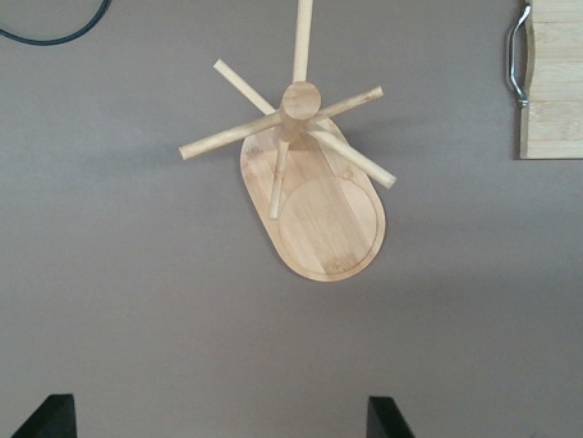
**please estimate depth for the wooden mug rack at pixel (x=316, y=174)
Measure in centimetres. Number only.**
59.9

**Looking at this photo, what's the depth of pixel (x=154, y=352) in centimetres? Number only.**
60.9

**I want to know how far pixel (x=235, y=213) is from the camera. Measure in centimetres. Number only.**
60.5

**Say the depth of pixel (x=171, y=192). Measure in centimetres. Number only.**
59.7

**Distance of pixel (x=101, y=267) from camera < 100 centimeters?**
Yes.

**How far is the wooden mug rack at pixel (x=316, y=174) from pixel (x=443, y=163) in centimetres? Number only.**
15.6

